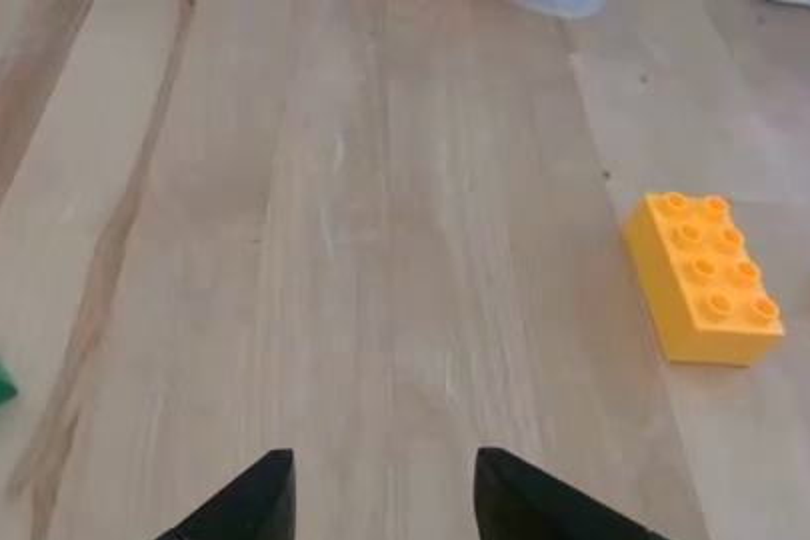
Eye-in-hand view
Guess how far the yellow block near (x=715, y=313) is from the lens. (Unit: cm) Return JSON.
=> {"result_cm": 19.6}
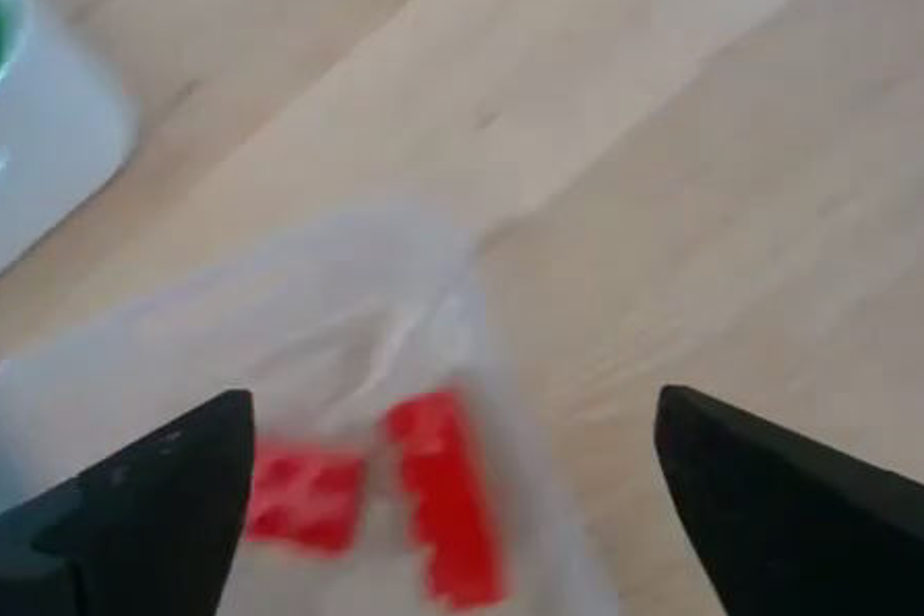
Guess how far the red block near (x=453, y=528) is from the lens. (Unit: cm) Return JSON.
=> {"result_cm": 22.5}
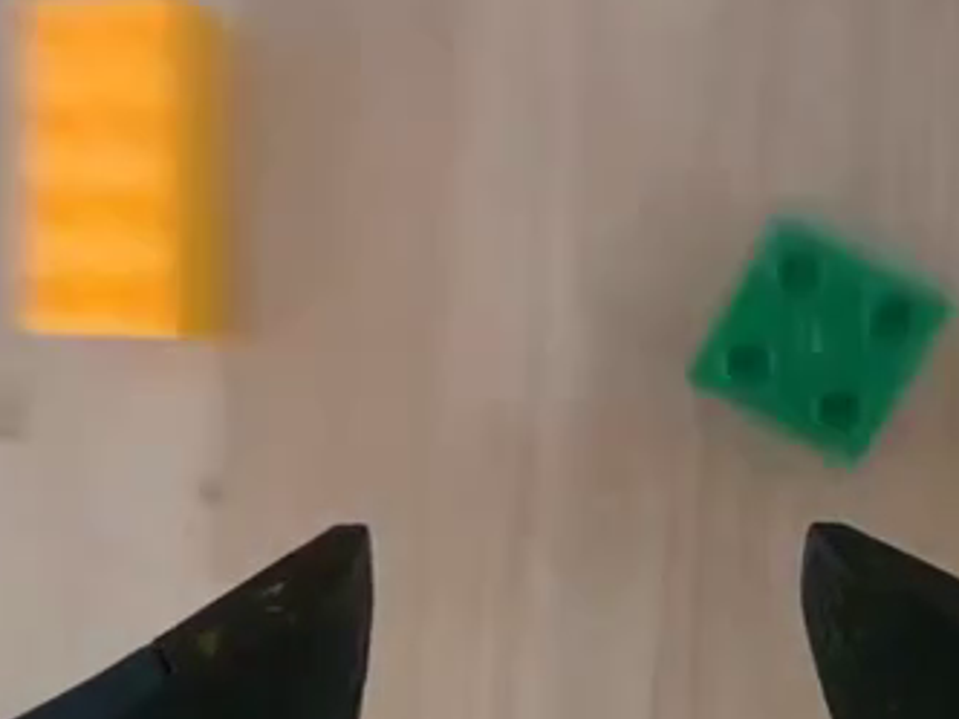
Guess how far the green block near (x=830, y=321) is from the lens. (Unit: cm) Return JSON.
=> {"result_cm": 16.6}
